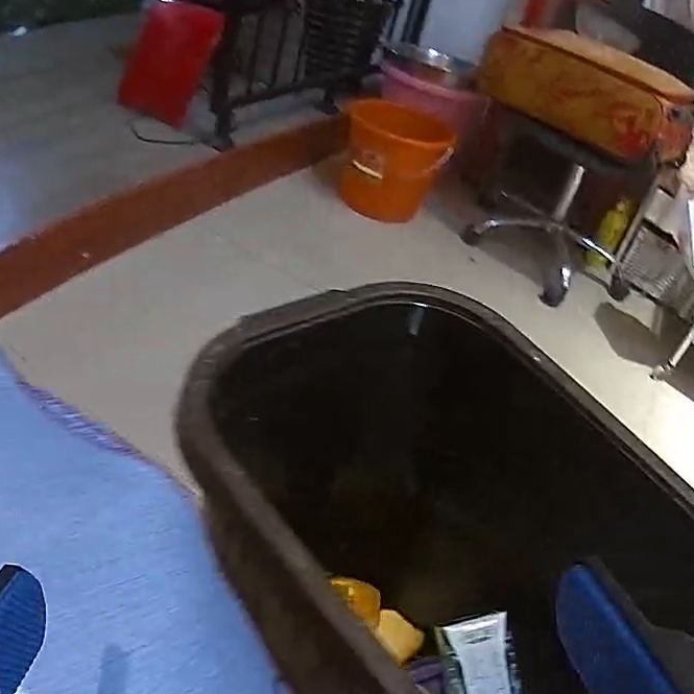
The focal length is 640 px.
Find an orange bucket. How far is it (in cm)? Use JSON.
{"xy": [400, 148], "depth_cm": 148.8}
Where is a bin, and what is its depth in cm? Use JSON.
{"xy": [388, 435], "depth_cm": 42.5}
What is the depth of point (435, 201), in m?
1.796
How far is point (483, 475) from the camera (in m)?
0.397
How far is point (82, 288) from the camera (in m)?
1.229
